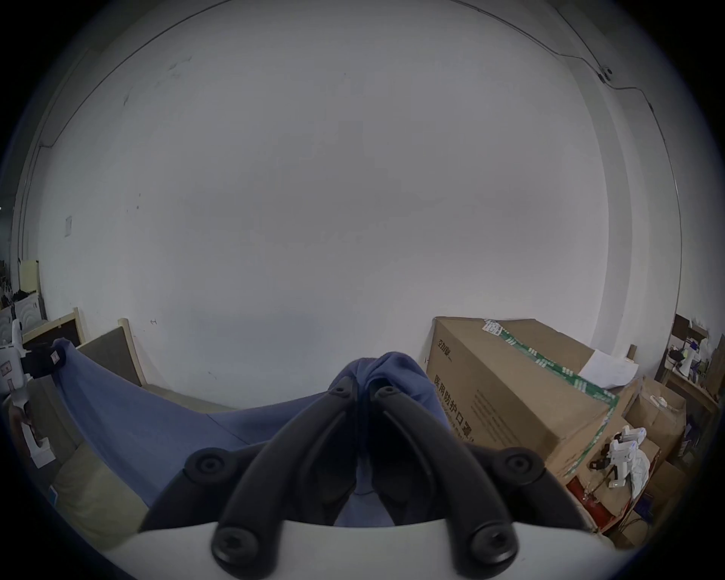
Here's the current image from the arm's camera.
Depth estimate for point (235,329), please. approximately 73.2 cm
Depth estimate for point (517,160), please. approximately 66.3 cm
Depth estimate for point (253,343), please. approximately 74.9 cm
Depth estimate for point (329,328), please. approximately 76.0 cm
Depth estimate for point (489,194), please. approximately 69.4 cm
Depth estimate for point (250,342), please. approximately 74.8 cm
